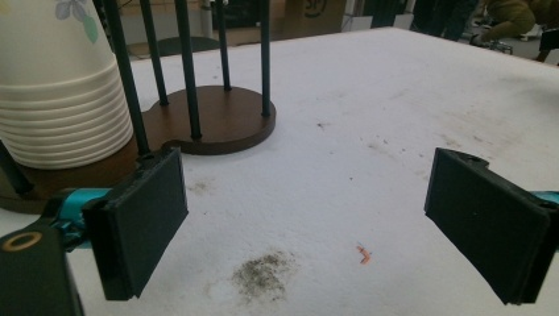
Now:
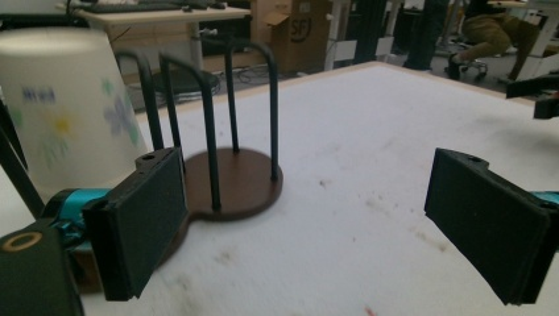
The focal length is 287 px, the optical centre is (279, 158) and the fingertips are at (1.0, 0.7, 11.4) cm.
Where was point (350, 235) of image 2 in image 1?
[346, 174]
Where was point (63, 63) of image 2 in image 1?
out of view
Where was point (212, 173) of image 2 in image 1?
[192, 104]
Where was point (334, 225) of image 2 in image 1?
[329, 164]
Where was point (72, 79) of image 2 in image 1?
out of view
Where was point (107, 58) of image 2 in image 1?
out of view
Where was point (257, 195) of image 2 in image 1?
[245, 129]
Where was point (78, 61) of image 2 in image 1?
out of view
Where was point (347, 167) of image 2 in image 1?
[350, 113]
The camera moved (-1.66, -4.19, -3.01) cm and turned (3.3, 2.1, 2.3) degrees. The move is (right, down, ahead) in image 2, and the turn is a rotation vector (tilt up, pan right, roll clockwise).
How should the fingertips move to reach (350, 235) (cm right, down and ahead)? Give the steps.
Match in image 1: (346, 174)
Lens distortion: small
Corrected for the turn = (346, 174) rotated by (-3.3, -2.1, -2.3) degrees = (336, 188)
Parallax in y = 188 - 235 = -47 px
Pixels from centre = 188 - 158 = 30 px
Depth = (focal length · move down - pixels from centre · move ahead) / parallax = (287 · (-4.19) - 30 · (-3.01)) / (-47) = (-1202.53 - (-90.3)) / (-47) = -1112.23 / (-47) = 23.7 cm
Right of the camera = (x - centre x) · depth / focal length = (350 - 279) · 23.7 / 287 = 5.9 cm
Down from the camera = (y - centre y) · depth / focal length = (235 - 158) · 23.7 / 287 = 6.4 cm
From the fingertips = (right, down, depth) - fingertips = (5.9, 6.4, 23.7) - (1.0, 0.7, 11.4) = (4.9, 5.7, 12.3) cm
Between the fingers? no
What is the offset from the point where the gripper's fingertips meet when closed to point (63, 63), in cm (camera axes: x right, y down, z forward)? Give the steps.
Match in image 1: out of view, so can't triangulate
Depth ≈ 14.0 cm
Right of the camera = (x - centre x) · depth / focal length = (63 - 279) · 14.0 / 287 = -10.5 cm
Down from the camera = (y - centre y) · depth / focal length = (63 - 158) · 14.0 / 287 = -4.6 cm
From the fingertips = (right, down, depth) - fingertips = (-10.5, -4.6, 14.0) - (1.0, 0.7, 11.4) = (-11.5, -5.3, 2.6) cm
Between the fingers? no
